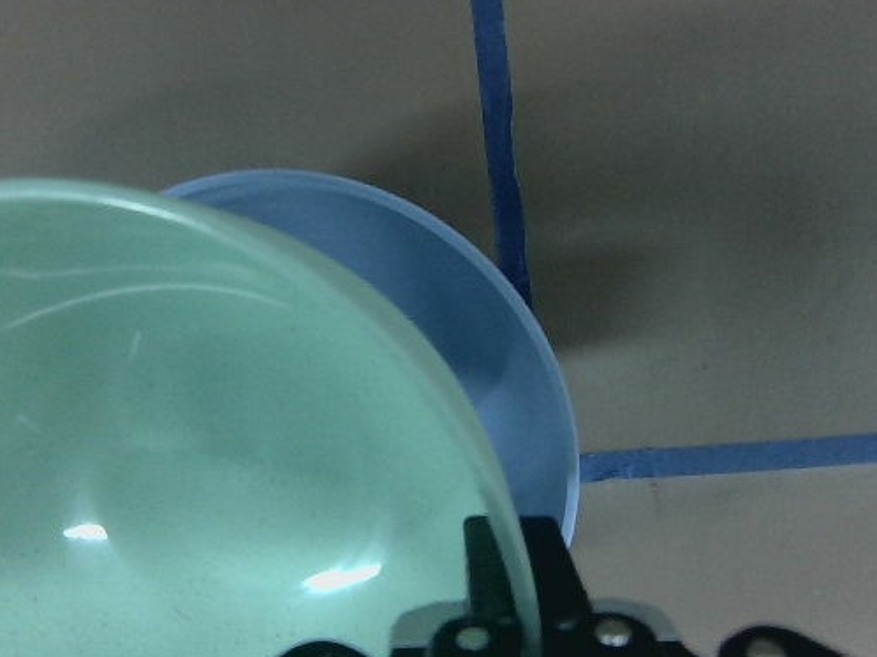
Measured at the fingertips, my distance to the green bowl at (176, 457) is 74 mm.
